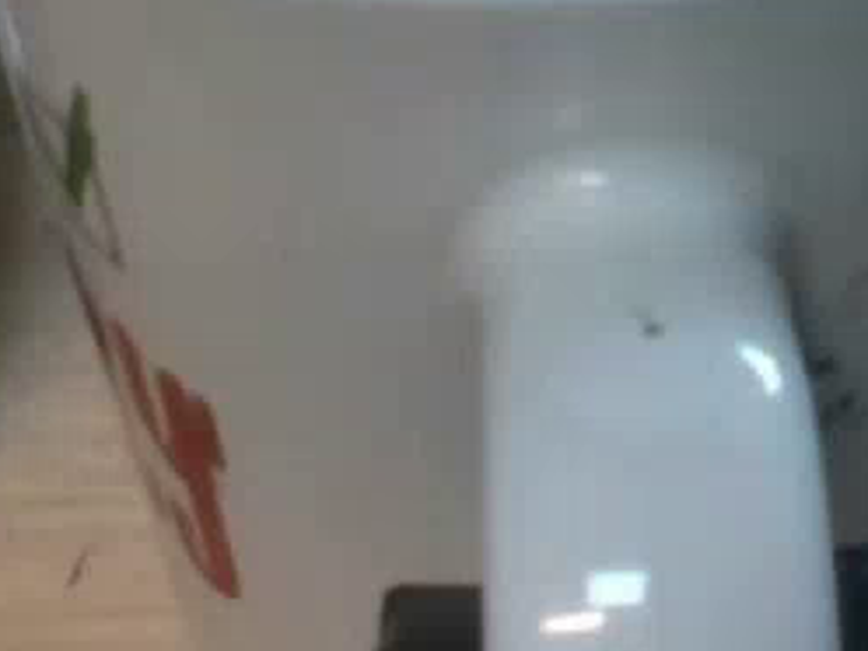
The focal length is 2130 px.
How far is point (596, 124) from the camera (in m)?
0.118
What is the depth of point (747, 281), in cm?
11.1
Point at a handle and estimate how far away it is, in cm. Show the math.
Pixel: (659, 575)
Edge pixels: (483, 608), (836, 595)
Size in pixels = √((836 − 483)² + (608 − 595)²) = 353 px
Real size ≈ 1.6 cm
Depth = focal length × real size ÷ size in pixels = 2130 × 1.6 ÷ 353 = 9.7 cm
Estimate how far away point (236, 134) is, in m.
0.123
